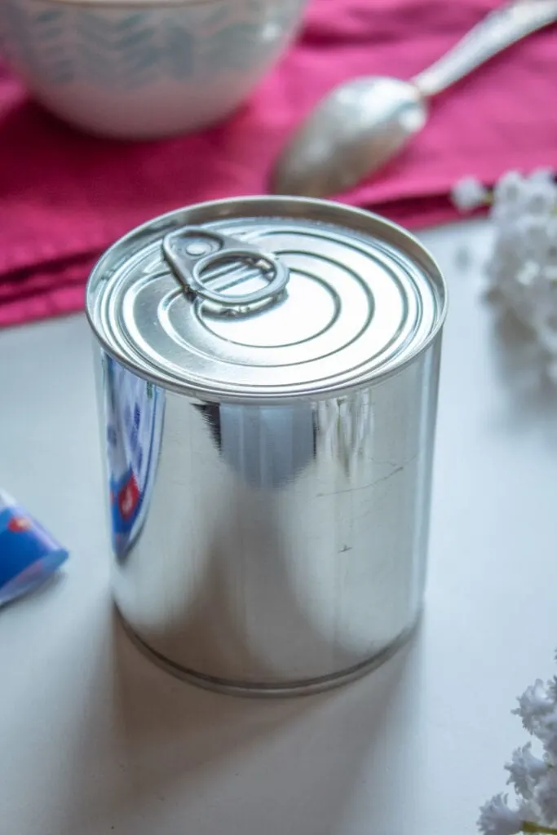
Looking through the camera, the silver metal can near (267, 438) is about 34.3 centimeters away.
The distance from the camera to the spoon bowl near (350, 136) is 53.2 centimeters.
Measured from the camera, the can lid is 36.8 centimeters away.
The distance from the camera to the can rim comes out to 40.1 centimeters.
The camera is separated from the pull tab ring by 37.7 centimeters.
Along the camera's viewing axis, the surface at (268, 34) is 52.9 centimeters out.
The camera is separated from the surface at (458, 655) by 38.8 centimeters.
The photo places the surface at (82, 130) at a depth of 55.5 centimeters.
